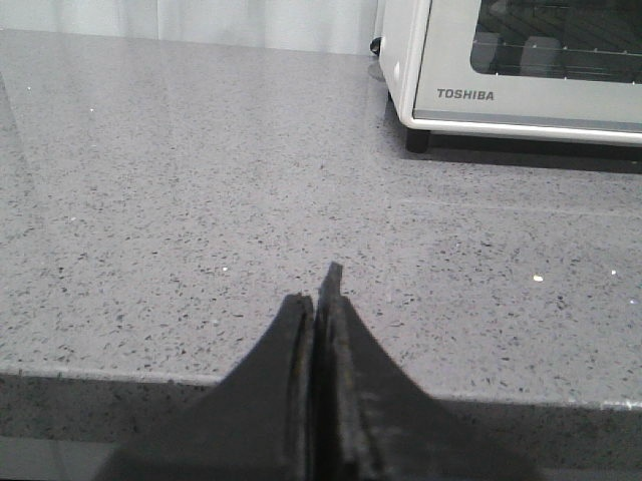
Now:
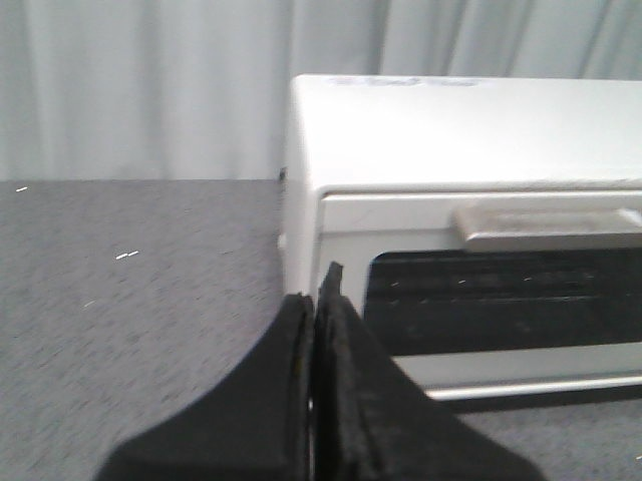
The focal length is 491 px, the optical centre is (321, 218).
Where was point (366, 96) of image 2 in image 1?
out of view
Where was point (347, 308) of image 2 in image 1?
on the gripper
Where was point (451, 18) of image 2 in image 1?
out of view
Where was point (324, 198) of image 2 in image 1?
out of view
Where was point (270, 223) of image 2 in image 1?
[361, 73]
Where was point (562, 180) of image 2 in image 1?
out of view
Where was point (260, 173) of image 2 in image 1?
[350, 47]
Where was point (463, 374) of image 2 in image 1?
[569, 111]
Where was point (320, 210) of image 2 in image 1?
out of view
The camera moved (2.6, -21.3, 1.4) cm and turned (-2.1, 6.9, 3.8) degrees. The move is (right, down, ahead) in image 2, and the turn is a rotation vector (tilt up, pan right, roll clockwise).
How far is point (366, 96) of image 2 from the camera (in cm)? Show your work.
In image 1: out of view, so can't triangulate
Depth by eye ≈ 38.8 cm
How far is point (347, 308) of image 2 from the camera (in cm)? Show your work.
In image 1: it moves with the camera, so can't triangulate
Depth by eye ≈ 10.9 cm
